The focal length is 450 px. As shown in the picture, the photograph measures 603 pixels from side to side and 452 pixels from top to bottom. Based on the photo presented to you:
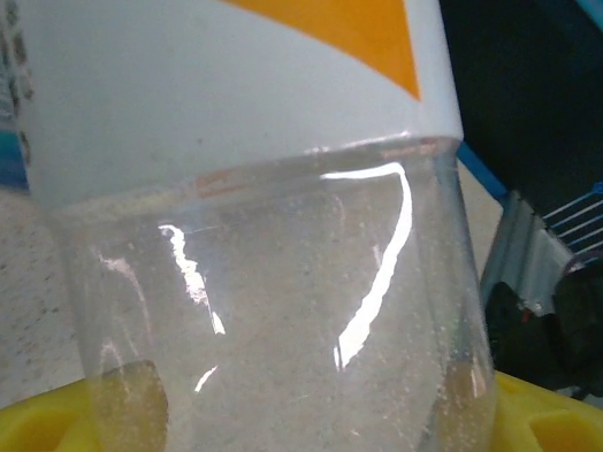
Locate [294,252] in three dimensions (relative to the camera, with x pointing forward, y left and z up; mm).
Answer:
(58, 1, -3)

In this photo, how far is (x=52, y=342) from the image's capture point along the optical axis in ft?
0.746

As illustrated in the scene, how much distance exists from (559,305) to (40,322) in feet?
1.217

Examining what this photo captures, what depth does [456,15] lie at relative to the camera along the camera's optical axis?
58.1cm

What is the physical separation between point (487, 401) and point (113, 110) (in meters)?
0.063

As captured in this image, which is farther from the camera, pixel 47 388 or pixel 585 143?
pixel 585 143

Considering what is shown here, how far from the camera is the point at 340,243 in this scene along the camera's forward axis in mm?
58

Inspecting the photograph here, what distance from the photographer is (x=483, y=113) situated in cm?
62.4

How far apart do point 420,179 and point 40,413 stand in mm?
63

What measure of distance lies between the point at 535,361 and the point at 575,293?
2.72 inches

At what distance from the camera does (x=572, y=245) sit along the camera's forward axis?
25.77 inches

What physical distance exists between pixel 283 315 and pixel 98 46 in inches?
1.58

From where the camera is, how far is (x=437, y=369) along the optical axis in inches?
2.37

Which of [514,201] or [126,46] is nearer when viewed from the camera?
[126,46]

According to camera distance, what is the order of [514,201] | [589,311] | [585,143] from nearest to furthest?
1. [589,311]
2. [585,143]
3. [514,201]

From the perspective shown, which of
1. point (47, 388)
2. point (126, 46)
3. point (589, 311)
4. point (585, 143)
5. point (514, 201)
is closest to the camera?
point (126, 46)

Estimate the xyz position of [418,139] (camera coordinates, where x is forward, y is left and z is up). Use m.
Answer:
(0.061, -0.016, 0.012)

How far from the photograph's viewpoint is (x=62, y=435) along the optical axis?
0.202 feet

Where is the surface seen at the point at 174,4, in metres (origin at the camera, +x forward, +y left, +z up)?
(0.053, 0.015, 0.026)

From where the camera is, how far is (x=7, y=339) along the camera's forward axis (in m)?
0.217

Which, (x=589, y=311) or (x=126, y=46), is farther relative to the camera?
(x=589, y=311)

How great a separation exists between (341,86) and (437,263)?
0.028 meters

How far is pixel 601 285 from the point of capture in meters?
0.337
